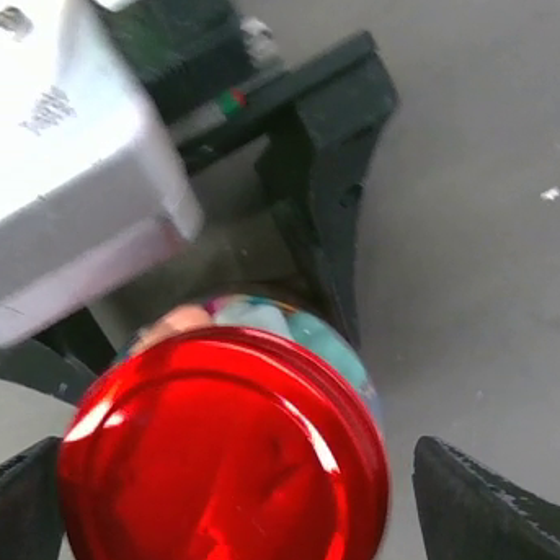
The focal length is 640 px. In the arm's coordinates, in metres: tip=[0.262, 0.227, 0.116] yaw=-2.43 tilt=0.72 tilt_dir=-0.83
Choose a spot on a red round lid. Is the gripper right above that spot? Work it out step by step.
Red round lid: at (224, 480)
Going straight down, the gripper lands at: (243, 454)
Error right in the image ≈ -0.002 m
Error up in the image ≈ 0.003 m
Image right, in the arm's axes = (cos(yaw), sin(yaw)) = (cos(-2.43), sin(-2.43)) = (-0.757, -0.653)
Image up, in the arm's axes = (-sin(yaw), cos(yaw)) = (0.653, -0.757)
Move = error right · image right + error up · image up = -0.002 · (-0.757, -0.653) + 0.003 · (0.653, -0.757) = (0.003, -0.001) m
Goal = tip + move = (0.262, 0.227) + (0.003, -0.001) = (0.265, 0.226) m
Length of the move = √(0.003² + (-0.001)²) = 0.003 m
Lined up (within 0.02 m)? 0.003 < 0.02, so yes
